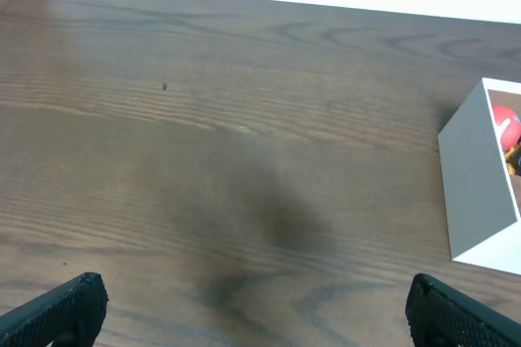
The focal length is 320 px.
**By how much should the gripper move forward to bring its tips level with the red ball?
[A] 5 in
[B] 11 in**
B

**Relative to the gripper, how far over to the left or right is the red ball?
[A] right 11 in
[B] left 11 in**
A

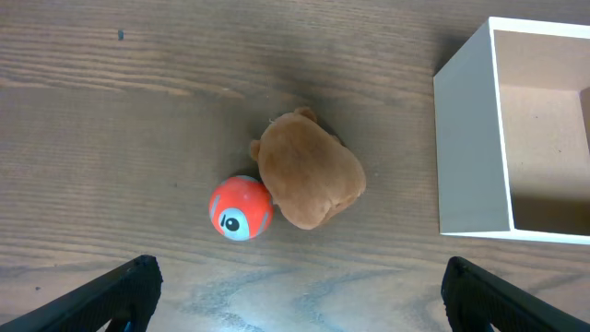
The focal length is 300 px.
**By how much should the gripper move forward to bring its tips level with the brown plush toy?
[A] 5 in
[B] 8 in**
A

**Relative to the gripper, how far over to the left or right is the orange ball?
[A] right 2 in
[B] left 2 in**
B

